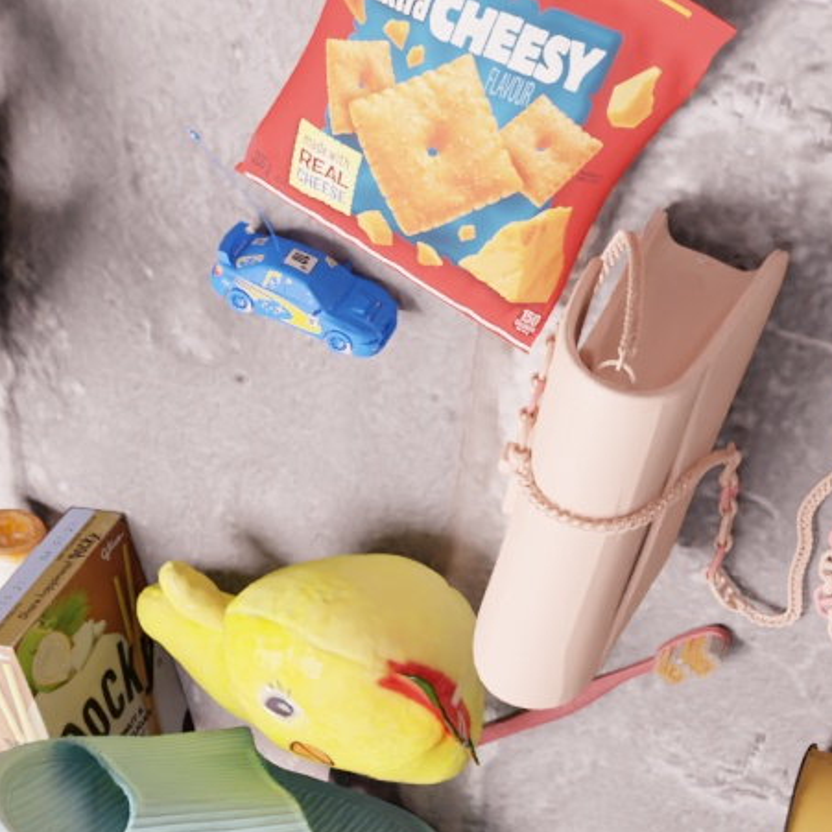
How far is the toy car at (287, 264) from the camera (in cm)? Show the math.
Opposite edges: (187, 134), (397, 307)
Physical size ~ 10.3 cm
Size in the image = sqrt((397 - 187)**2 + (307 - 134)**2) = 272 px
Focal length ~ 1690 px
Distance = focal length * physical size / size in the image = 1690 * 10.3 / 272 = 64.0 cm
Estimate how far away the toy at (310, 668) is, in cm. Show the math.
Opposite edges: (140, 625), (476, 625)
Physical size ~ 15.1 cm
Size in the image = 476 - 140 = 336 px
Distance = focal length * physical size / size in the image = 1690 * 15.1 / 336 = 75.9 cm
